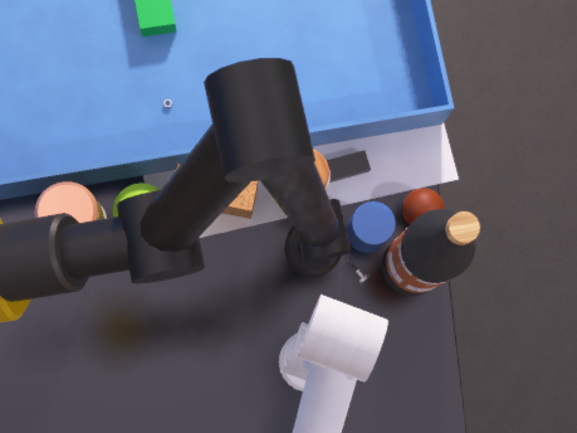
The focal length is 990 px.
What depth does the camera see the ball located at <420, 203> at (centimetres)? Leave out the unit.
119
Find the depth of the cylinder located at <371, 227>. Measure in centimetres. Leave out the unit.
116
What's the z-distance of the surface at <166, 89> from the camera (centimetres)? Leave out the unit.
125
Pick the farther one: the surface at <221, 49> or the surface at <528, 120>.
surface at <528, 120>
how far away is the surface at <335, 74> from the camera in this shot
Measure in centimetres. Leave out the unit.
126
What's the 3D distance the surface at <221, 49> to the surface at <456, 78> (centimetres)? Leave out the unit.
106
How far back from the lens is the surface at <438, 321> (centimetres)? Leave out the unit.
122
